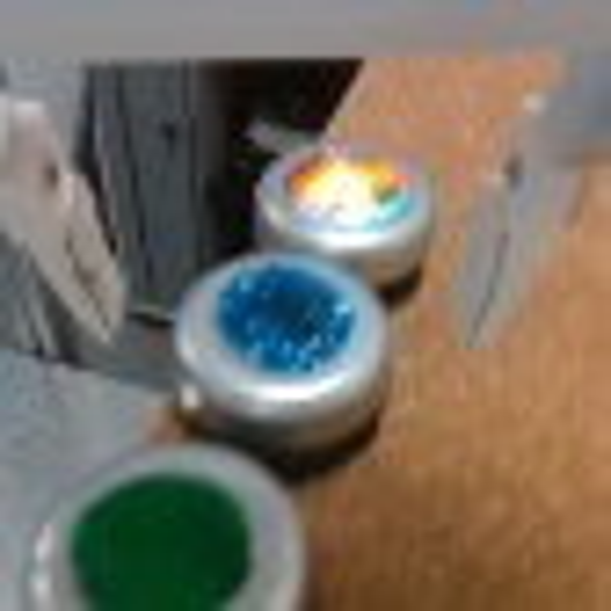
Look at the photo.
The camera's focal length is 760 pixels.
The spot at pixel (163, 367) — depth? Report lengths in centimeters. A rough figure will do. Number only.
200
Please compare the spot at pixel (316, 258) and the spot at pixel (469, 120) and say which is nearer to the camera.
spot at pixel (316, 258)
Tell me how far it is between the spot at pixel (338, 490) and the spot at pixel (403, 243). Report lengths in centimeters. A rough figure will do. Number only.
9
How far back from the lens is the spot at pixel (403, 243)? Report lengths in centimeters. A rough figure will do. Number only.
28
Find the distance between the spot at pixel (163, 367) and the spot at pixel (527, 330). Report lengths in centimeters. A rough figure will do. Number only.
178
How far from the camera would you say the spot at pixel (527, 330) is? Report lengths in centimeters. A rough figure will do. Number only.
29
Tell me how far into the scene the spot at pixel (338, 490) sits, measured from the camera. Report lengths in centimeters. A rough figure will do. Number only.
24
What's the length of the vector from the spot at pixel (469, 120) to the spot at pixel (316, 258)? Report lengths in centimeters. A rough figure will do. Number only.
17
